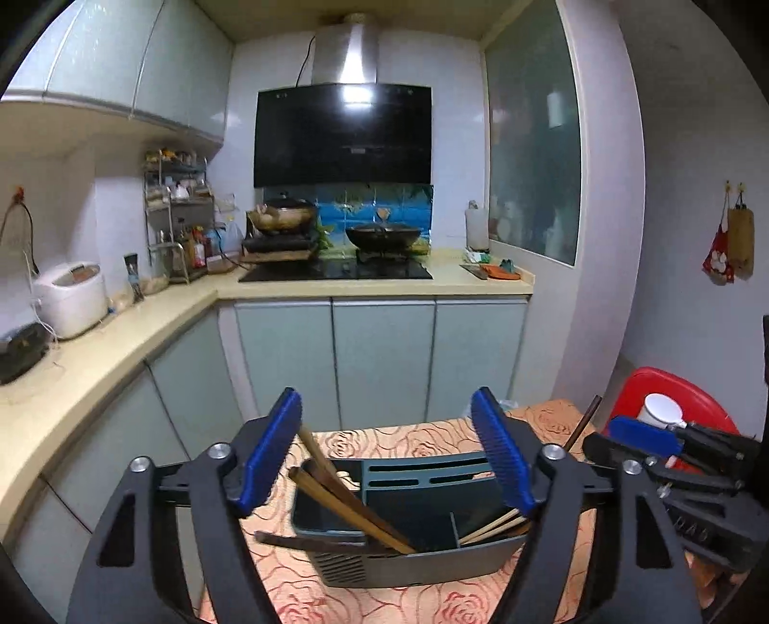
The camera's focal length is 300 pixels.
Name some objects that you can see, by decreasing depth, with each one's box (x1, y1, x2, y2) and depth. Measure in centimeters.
1. black gas stove: [239, 252, 432, 282]; 123.1 cm
2. black electric appliance: [254, 84, 432, 187]; 116.2 cm
3. orange cloth: [480, 264, 521, 280]; 113.1 cm
4. black wok: [346, 223, 421, 252]; 109.7 cm
5. metal spice rack: [143, 149, 215, 284]; 84.9 cm
6. wooden chopstick: [459, 395, 602, 545]; 23.1 cm
7. dark gray utensil holder: [291, 452, 526, 588]; 21.8 cm
8. wooden chopstick: [298, 425, 409, 544]; 13.6 cm
9. wooden chopstick: [288, 467, 416, 554]; 11.6 cm

